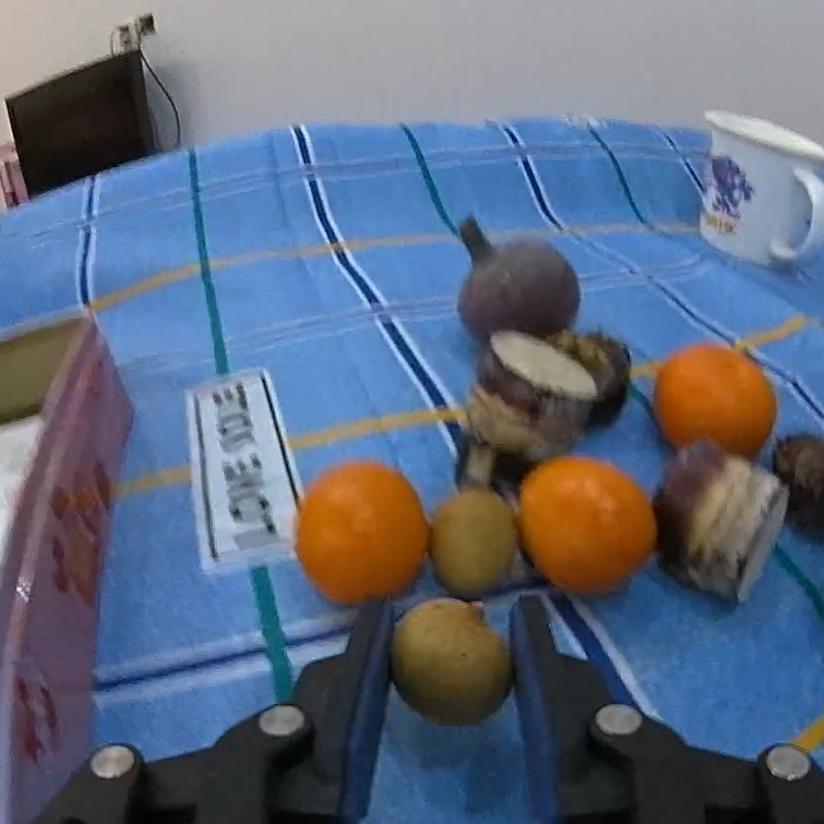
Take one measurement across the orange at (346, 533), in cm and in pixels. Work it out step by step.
True size ≈ 3.5 cm
Endpoints: (295, 545), (426, 516)
Size in the image = √((426 − 295)² + (545 − 516)²) = 134 px
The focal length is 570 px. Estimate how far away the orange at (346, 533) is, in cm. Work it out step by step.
Distance = focal length × true size ÷ size in the image = 570 × 3.5 ÷ 134 = 14.9 cm
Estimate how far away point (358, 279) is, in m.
0.285
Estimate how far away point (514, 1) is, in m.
0.933
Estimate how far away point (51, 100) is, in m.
1.216
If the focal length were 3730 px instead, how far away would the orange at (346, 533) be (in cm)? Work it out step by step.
Distance = focal length × true size ÷ size in the image = 3730 × 3.5 ÷ 134 = 97.4 cm
